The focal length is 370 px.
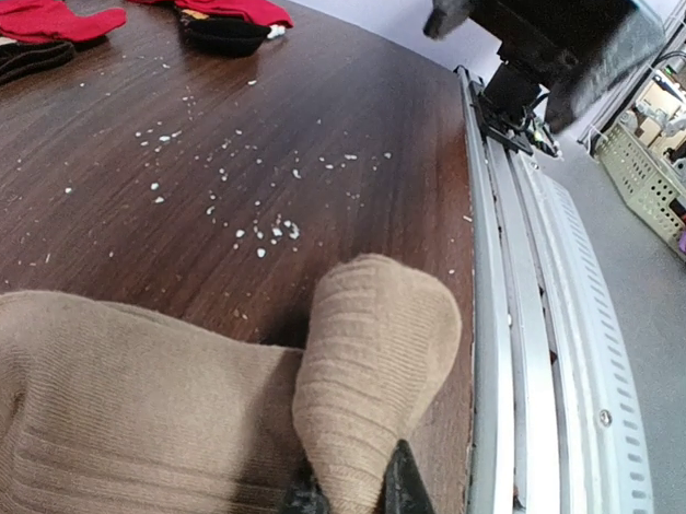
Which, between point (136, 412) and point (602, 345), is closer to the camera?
point (136, 412)

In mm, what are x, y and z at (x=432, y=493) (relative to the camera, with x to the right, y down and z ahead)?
(31, 82, 107)

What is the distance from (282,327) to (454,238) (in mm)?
123

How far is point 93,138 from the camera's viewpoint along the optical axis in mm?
157

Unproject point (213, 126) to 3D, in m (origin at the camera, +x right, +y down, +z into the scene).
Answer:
(-0.076, -0.077, 0.198)

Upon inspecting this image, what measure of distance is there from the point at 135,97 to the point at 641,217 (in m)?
0.656

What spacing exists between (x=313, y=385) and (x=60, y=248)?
0.370ft

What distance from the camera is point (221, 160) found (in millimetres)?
180

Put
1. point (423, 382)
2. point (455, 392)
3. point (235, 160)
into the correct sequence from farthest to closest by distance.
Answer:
point (235, 160)
point (455, 392)
point (423, 382)

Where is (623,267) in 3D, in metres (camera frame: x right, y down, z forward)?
(0.277, 0.008, 0.292)

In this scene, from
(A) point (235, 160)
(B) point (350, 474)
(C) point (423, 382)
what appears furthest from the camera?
(A) point (235, 160)

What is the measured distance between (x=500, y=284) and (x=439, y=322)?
0.372 ft

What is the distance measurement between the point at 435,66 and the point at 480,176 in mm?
323

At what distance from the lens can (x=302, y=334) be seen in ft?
0.437

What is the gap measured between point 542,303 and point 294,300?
160mm

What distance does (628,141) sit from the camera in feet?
1.603

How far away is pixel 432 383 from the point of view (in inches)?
3.80

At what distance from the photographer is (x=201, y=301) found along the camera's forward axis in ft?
0.413

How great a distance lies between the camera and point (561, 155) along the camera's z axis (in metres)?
0.440

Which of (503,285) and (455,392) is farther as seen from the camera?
(503,285)

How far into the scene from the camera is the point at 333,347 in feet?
0.290

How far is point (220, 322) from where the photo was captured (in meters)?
0.124

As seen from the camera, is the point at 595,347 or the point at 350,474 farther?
the point at 595,347
